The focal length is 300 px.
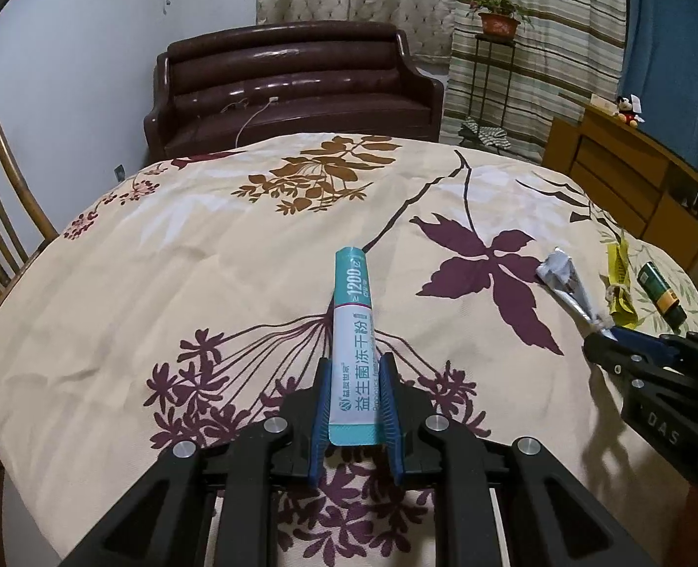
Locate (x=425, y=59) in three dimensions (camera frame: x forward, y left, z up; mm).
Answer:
(1969, -623, 1884)

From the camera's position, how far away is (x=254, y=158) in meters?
0.346

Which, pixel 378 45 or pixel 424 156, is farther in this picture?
pixel 378 45

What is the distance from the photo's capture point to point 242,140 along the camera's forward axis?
147.3cm

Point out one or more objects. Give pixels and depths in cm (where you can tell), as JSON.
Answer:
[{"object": "brown leather sofa", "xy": [296, 94], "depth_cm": 177.1}, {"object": "plant stand", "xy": [496, 39]}, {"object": "floral tablecloth", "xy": [203, 267], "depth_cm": 19.4}]

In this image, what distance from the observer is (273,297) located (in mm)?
175

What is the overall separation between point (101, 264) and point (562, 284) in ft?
1.206

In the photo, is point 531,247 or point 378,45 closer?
point 531,247

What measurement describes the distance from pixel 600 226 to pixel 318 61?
223.6cm

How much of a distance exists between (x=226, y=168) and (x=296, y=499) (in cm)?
34.2

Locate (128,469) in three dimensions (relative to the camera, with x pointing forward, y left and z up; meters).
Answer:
(0.097, 0.109, -0.090)

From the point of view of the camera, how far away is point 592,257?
212 millimetres

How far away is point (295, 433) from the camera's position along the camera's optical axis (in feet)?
0.250

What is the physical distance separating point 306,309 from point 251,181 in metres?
0.187

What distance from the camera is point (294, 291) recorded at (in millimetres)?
178

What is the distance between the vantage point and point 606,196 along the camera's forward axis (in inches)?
46.70

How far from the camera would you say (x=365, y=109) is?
63.31 inches
